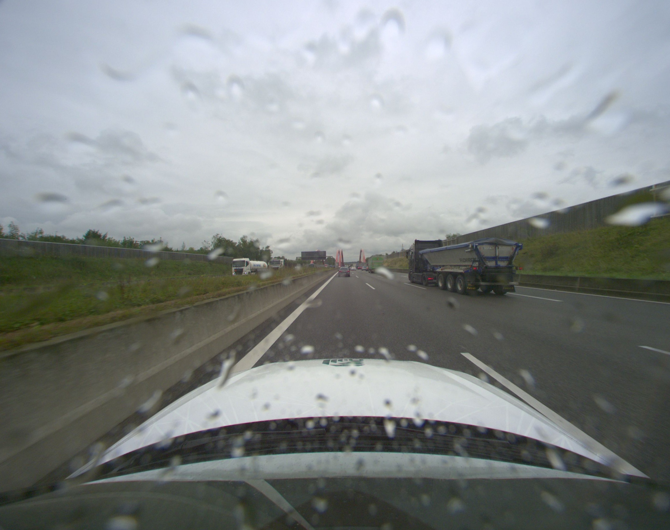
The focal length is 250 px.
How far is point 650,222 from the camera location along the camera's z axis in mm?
17440

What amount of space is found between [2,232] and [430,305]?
41171 millimetres

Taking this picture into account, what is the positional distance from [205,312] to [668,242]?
24.5 metres

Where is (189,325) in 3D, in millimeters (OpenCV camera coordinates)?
(-2313, 950, 3873)

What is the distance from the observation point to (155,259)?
3926 centimetres

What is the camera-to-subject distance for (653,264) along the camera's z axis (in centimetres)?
1412

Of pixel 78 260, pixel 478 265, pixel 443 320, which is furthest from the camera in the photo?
pixel 78 260

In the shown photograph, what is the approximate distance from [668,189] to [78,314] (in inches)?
1211

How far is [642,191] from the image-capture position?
62.6 ft

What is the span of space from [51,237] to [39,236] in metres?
0.95

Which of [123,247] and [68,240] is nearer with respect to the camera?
[68,240]

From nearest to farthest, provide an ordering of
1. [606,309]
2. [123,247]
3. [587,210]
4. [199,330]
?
[199,330] < [606,309] < [587,210] < [123,247]

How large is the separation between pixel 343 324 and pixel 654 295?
14922 mm

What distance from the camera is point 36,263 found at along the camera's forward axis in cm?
2448

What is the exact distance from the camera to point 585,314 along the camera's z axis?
7850 mm

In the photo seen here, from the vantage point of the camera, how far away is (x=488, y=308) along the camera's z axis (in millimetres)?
9065

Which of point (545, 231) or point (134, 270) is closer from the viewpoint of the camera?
point (545, 231)

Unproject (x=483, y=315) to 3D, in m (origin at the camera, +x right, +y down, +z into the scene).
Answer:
(4.43, 1.57, 7.71)

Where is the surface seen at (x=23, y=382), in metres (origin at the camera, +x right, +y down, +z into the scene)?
(-2.34, 0.87, 1.86)

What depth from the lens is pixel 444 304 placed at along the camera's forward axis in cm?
981

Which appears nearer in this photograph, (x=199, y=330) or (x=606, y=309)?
(x=199, y=330)

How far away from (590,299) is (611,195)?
16.6 metres

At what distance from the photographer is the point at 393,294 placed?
44.6 feet
